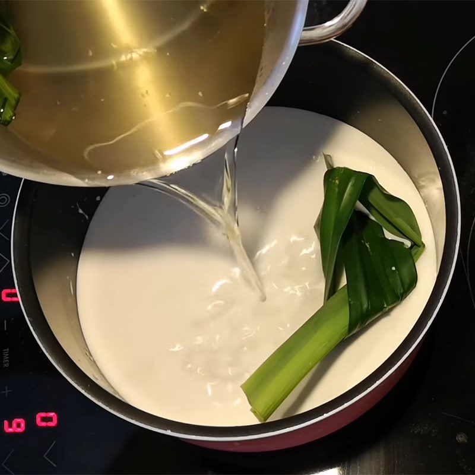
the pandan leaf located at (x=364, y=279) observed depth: 46.7 centimeters
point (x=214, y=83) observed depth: 42.9 centimeters
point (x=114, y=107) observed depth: 43.2 centimeters
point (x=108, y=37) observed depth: 42.3 centimeters
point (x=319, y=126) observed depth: 56.0 centimeters
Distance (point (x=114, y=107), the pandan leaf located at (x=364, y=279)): 14.4 centimeters
